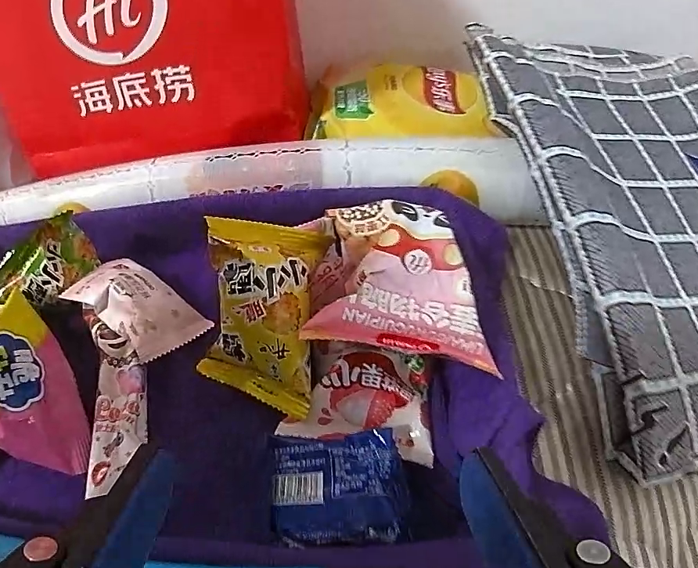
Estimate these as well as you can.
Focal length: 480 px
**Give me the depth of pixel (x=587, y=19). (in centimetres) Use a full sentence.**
The camera sees pixel (x=587, y=19) at a depth of 35.2cm.

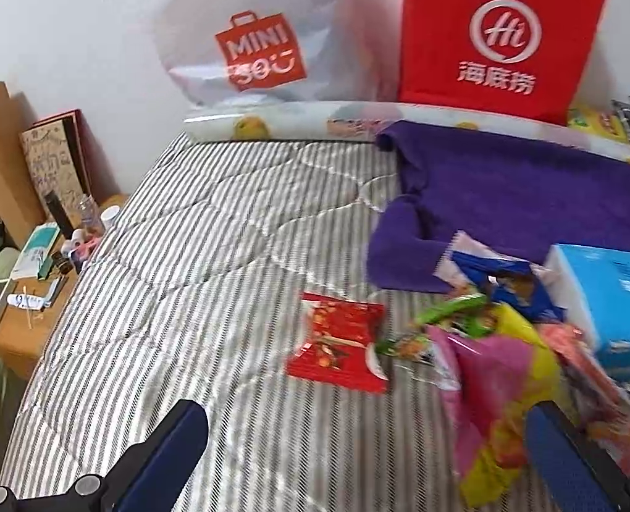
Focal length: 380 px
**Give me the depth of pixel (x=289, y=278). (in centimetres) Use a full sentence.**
The camera sees pixel (x=289, y=278) at a depth of 28.5cm.

